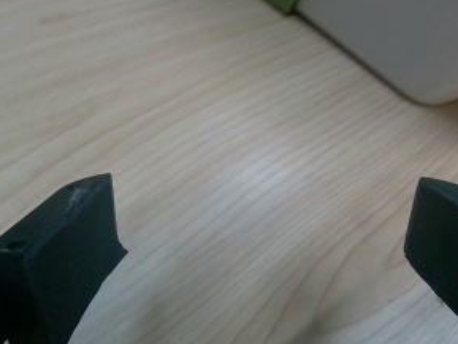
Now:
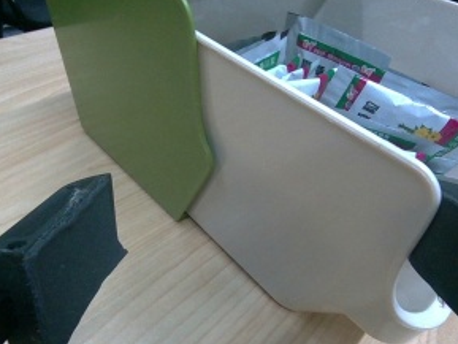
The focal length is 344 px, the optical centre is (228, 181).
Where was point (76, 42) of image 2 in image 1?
out of view
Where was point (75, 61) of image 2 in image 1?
out of view
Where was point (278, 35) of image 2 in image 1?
out of view
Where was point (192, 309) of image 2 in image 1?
[301, 70]
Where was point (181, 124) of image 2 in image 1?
out of view
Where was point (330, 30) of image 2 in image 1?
out of view
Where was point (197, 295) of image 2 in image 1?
[304, 63]
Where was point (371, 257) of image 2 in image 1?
out of view
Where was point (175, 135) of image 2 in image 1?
out of view
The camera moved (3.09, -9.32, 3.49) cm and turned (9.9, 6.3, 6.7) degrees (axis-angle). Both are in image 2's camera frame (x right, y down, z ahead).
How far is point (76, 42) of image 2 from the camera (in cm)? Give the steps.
Same point in image 1: out of view, so can't triangulate
Estimated depth ≈ 19.0 cm
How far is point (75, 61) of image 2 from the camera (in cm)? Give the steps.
Same point in image 1: out of view, so can't triangulate
Estimated depth ≈ 20.4 cm
